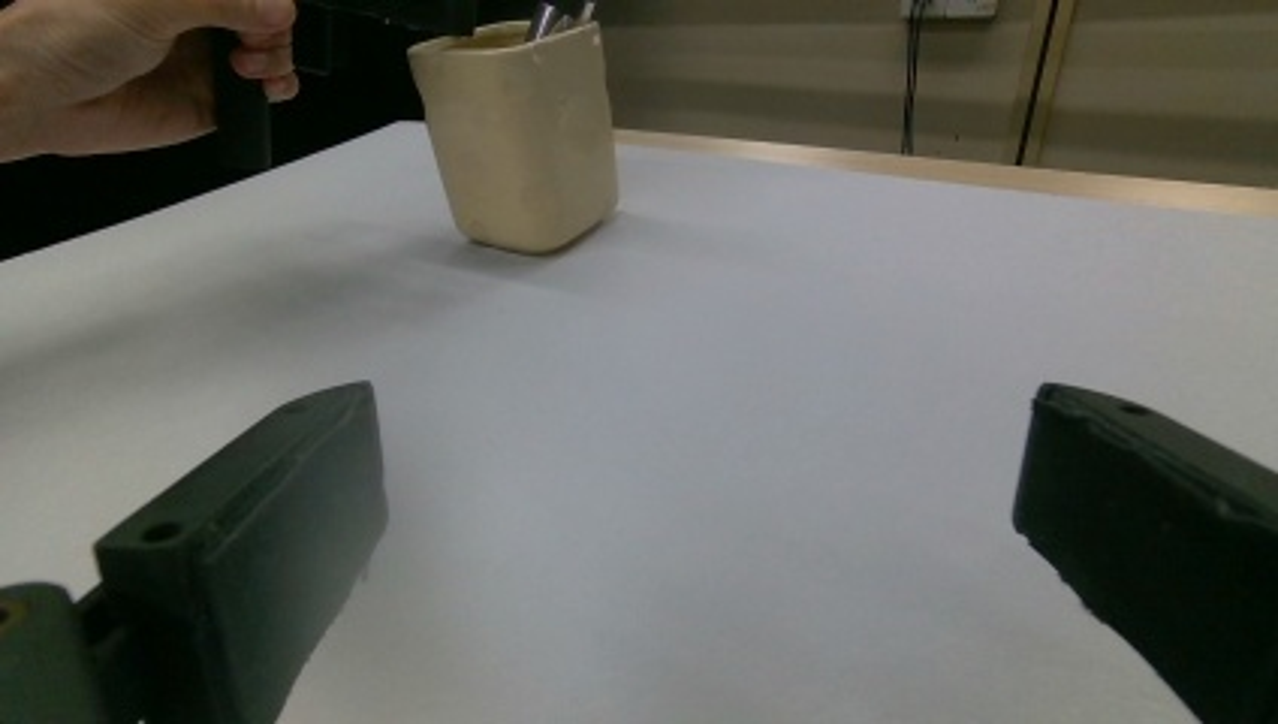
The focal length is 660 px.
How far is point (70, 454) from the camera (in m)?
0.262
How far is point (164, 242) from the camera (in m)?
0.450
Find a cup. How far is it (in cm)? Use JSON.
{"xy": [513, 92], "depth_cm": 31.1}
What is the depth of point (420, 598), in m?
0.188
